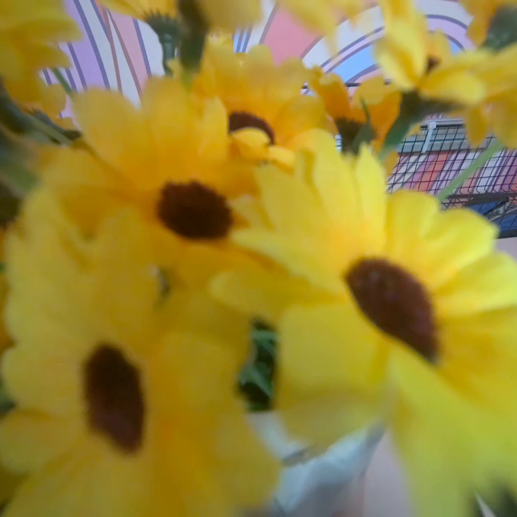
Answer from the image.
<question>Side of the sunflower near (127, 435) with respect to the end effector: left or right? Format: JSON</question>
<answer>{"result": "left"}</answer>
